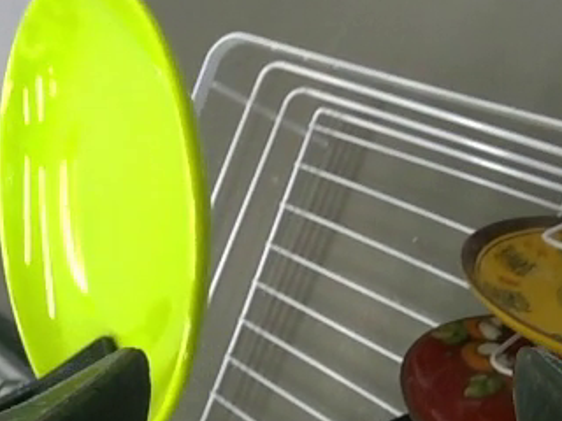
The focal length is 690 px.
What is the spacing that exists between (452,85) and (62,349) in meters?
0.311

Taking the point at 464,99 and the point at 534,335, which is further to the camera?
the point at 464,99

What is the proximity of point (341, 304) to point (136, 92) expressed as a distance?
0.952 feet

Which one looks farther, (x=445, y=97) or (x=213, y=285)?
(x=213, y=285)

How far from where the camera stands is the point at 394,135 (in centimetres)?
47.5

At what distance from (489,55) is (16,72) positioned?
11.89 inches

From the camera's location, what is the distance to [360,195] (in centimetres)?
48.3

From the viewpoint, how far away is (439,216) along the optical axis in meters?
0.440

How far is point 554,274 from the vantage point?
333 millimetres

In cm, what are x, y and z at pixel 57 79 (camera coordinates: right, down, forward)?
(-7.6, -4.4, 24.7)

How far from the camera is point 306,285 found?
49.4 cm

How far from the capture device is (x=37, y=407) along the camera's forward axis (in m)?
0.106

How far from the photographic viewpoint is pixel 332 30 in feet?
1.732

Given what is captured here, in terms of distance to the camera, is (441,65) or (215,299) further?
(215,299)

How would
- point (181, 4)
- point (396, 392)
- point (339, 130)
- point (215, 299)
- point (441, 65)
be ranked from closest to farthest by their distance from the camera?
1. point (396, 392)
2. point (441, 65)
3. point (339, 130)
4. point (215, 299)
5. point (181, 4)

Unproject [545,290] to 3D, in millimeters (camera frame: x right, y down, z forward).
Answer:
(126, 38, 317)

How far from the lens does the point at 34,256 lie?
26.6cm

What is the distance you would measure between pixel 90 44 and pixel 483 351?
0.239 meters

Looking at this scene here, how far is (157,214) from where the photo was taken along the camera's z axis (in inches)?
8.46

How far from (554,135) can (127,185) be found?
284 mm

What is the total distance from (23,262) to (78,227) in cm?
2.9

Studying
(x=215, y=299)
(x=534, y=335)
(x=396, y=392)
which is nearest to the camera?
(x=534, y=335)

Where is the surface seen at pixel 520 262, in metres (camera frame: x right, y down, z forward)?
(0.122, 0.026, 0.338)
